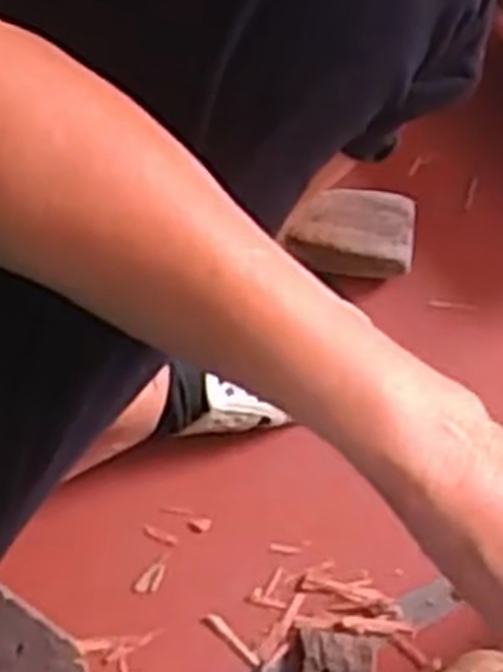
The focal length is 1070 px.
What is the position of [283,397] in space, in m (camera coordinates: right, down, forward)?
(0.011, 0.019, 0.360)

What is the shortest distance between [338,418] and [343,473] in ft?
1.025

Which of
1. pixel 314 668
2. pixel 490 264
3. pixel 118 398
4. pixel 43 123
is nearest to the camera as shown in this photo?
pixel 43 123

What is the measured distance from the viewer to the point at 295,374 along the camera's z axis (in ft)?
1.156

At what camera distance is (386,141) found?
45.1 centimetres

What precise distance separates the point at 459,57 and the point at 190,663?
0.378 metres

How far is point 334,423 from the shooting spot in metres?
0.351

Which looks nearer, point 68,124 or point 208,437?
point 68,124

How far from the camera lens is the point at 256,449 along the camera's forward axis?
0.665 metres

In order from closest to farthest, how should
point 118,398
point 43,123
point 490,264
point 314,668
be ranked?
point 43,123 < point 118,398 < point 314,668 < point 490,264

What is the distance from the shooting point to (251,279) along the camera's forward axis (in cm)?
35.6

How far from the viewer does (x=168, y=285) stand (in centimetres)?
35.5

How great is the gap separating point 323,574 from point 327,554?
0.036 ft

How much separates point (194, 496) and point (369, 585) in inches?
4.46

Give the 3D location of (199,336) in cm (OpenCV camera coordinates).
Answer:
(-1.7, -0.1, 36.2)

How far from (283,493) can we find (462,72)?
1.033 ft

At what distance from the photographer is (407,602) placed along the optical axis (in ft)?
2.070

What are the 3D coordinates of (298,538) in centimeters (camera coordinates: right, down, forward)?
(2.9, 11.5, 64.8)

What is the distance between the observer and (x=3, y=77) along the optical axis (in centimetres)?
35.3

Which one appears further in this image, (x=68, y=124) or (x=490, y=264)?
(x=490, y=264)

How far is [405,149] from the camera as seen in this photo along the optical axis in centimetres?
72.1

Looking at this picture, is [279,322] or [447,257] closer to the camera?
[279,322]

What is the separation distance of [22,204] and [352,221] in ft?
1.152
